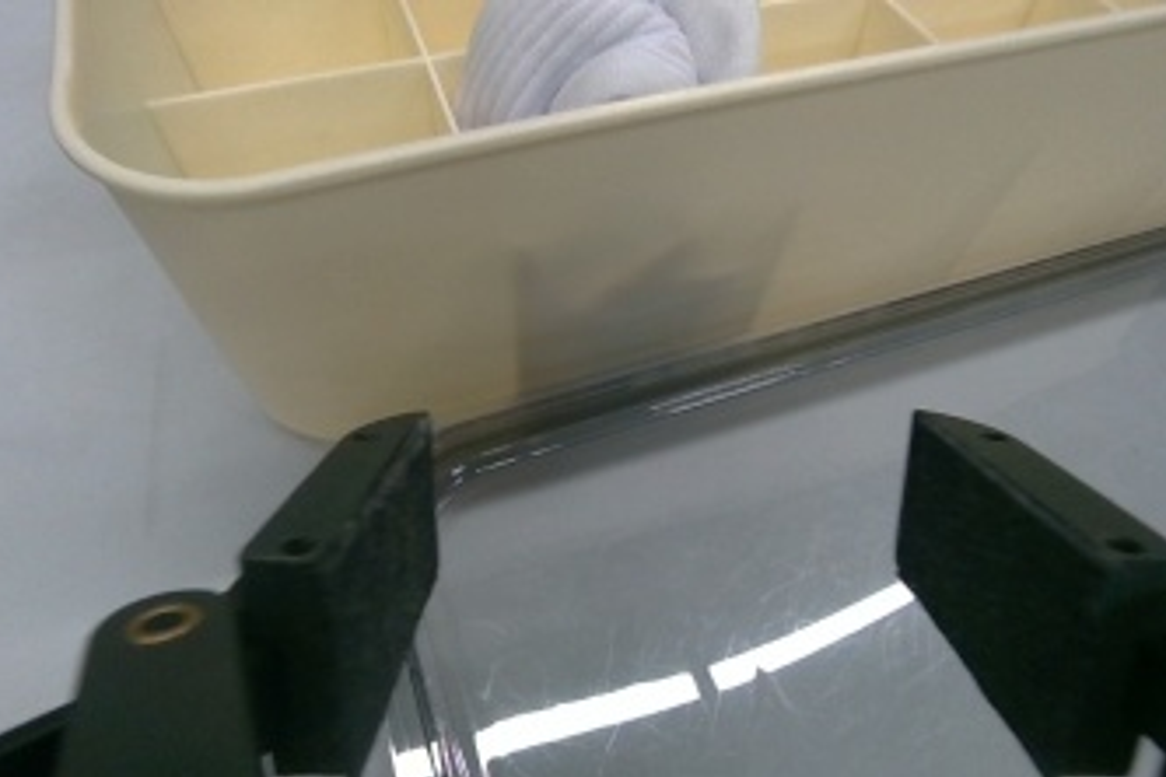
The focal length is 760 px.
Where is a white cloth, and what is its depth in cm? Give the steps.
Location: (565, 54)
Edge pixels: (467, 64), (758, 64)
Span in pixels = 758 - 467 = 291 px
Physical span ≈ 5.9 cm
Distance from the camera = focal length × physical span / span in pixels = 760 × 5.9 / 291 = 15.4 cm
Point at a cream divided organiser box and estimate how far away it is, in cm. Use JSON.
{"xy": [421, 264], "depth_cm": 12.3}
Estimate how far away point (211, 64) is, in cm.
20.5
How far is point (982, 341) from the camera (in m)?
0.192
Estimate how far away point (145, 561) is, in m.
0.150
